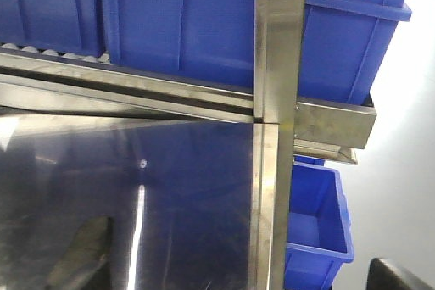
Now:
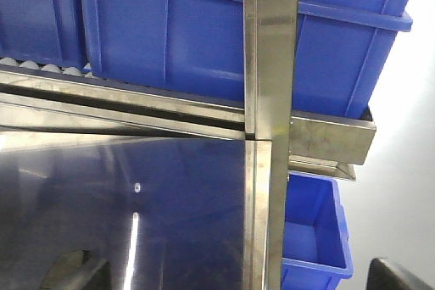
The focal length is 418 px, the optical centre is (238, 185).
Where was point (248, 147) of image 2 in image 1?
[256, 129]
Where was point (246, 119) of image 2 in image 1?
[254, 104]
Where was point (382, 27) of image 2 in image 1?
[383, 17]
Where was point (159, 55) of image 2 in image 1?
[173, 44]
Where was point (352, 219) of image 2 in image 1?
[354, 211]
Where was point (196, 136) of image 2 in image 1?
[207, 120]
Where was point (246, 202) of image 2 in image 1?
[254, 177]
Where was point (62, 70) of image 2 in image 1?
[81, 58]
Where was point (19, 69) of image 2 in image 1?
[41, 56]
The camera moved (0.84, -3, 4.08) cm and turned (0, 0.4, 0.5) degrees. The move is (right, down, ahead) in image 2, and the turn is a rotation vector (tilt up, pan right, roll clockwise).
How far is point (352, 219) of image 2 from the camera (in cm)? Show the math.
In image 1: (354, 211)
Lens distortion: small
Without the rotation = (354, 211) rotated by (0, -0.4, -0.5) degrees = (351, 210)
Disparity in y = 210 - 219 = -9 px, too small to triangulate
Estimated depth ≈ 159.2 cm
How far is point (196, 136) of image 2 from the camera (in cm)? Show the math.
In image 1: (207, 120)
Lens distortion: small
Without the rotation = (207, 120) rotated by (0, -0.4, -0.5) degrees = (203, 120)
Disparity in y = 120 - 136 = -16 px
Pixels from centre = 120 - 185 = -65 px
Depth = (focal length * move down - pixels from centre * move ahead) / disparity = (418 * (-3) - (-65) * 4.08) / (-16) = (-1254 - (-265.2)) / (-16) = -988.8 / (-16) = 61.8 cm
